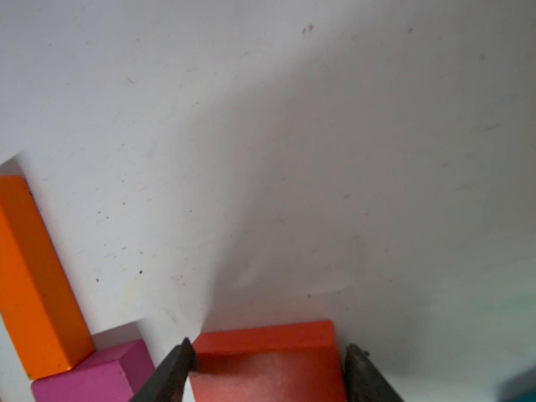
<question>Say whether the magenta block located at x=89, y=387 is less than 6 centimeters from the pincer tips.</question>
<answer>no</answer>
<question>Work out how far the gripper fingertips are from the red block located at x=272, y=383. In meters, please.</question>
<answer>My estimate: 0.008 meters.</answer>
